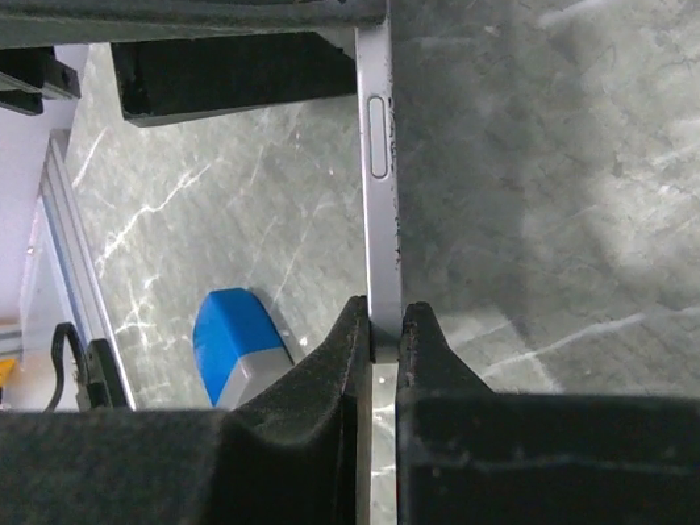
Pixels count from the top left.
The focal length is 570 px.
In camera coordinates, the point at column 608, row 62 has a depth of 0.127 m.
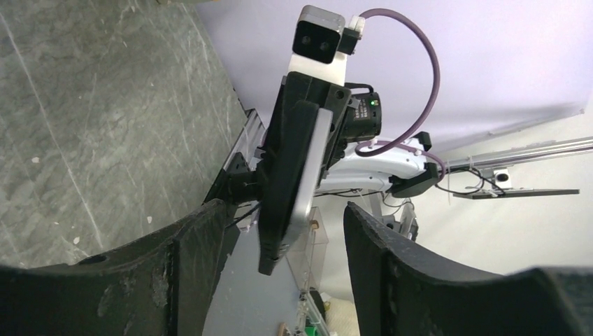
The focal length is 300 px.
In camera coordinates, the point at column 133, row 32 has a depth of 0.469 m.
